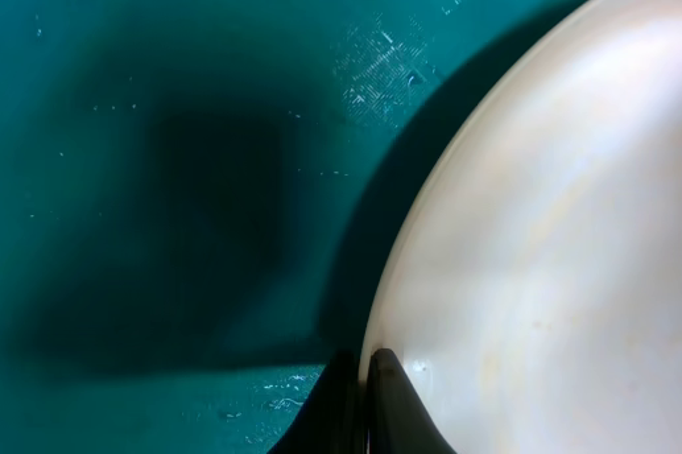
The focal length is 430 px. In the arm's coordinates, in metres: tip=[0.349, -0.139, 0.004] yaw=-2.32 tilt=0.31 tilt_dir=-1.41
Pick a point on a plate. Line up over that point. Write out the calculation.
Plate: at (573, 244)
Spot straight below the gripper: (353, 352)
Offset right in the picture ≈ 0.055 m
Offset up in the picture ≈ 0.025 m
Picture right, in the arm's axes = (cos(yaw), sin(yaw)) = (cos(-2.32), sin(-2.32)) = (-0.681, -0.732)
Picture up, in the arm's axes = (-sin(yaw), cos(yaw)) = (0.732, -0.681)
Move = offset right * picture right + offset up * picture up = 0.055 * (-0.681, -0.732) + 0.025 * (0.732, -0.681) = (-0.019, -0.057) m
Target = tip + move = (0.349, -0.139) + (-0.019, -0.057) = (0.330, -0.196) m
Distance to move = sqrt((-0.019)^2 + (-0.057)^2) = 0.060 m
Lined up before the move (within 0.02 m)? 0.060 >= 0.02, so no
